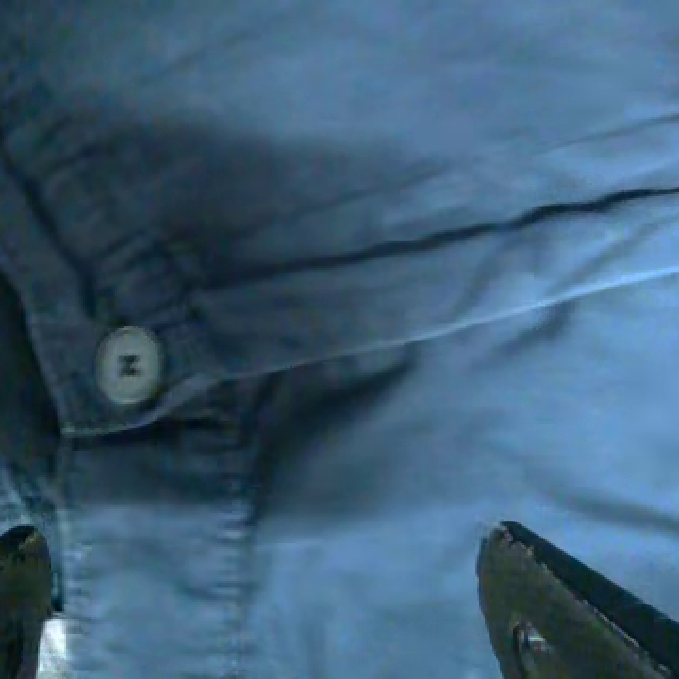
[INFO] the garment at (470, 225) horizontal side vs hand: Right.
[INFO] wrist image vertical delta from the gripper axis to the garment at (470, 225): 3.3 cm up.
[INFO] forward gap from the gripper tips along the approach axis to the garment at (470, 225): 7.1 cm.
